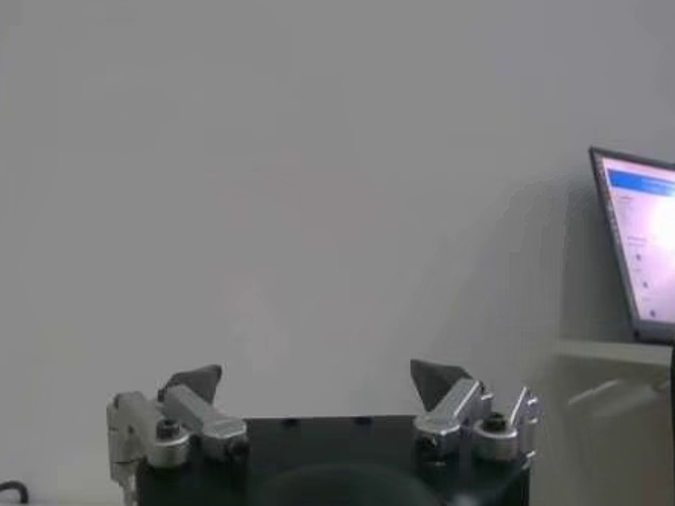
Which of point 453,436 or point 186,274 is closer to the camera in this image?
point 453,436

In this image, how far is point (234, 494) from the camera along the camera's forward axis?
12.1 cm

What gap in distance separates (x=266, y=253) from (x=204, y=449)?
450mm

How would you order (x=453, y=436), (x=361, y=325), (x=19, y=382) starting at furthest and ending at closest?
(x=361, y=325)
(x=19, y=382)
(x=453, y=436)

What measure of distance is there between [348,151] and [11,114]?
37.9cm

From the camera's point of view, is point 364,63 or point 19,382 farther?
point 364,63

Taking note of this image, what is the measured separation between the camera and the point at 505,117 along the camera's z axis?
0.70 m

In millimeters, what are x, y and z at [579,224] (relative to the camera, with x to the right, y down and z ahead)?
(336, -40, 720)

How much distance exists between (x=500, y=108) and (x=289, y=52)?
297 millimetres

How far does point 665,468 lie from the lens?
1.811 ft

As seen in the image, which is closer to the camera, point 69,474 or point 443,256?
point 69,474

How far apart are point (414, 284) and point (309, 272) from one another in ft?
0.45

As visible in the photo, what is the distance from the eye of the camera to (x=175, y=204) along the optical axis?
0.56m

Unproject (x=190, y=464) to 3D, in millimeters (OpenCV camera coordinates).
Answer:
(-41, 59, 135)

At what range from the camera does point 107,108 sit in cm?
54.3

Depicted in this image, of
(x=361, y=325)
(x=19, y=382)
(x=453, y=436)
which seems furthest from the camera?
(x=361, y=325)

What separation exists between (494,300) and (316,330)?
0.25 m

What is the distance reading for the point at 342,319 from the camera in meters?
0.60

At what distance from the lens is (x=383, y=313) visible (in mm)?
623

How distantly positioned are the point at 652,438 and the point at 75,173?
2.267 feet

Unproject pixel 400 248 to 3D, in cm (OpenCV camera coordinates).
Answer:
(7.8, -0.5, 63.8)

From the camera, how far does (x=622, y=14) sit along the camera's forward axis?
2.565 feet

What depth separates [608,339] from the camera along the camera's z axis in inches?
27.79
